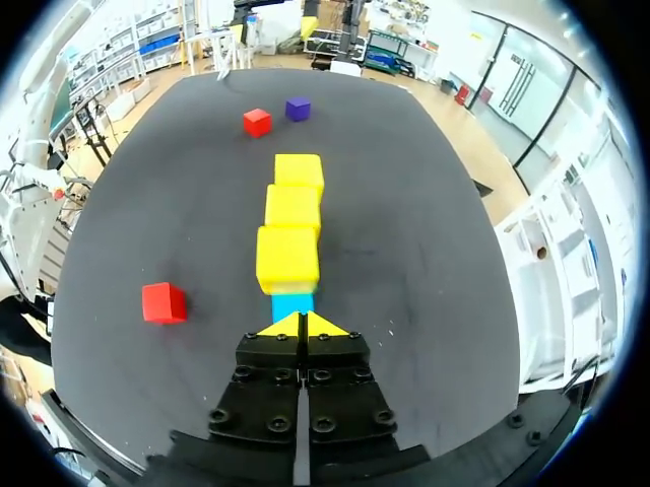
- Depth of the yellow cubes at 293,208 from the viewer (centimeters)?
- 12.2cm
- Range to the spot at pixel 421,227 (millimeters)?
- 230mm
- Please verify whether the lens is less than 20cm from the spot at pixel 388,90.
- no
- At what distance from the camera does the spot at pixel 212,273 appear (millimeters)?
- 183mm
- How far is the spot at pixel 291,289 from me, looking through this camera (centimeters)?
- 12.1cm
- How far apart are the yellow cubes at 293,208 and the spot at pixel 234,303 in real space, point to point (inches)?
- 4.2in
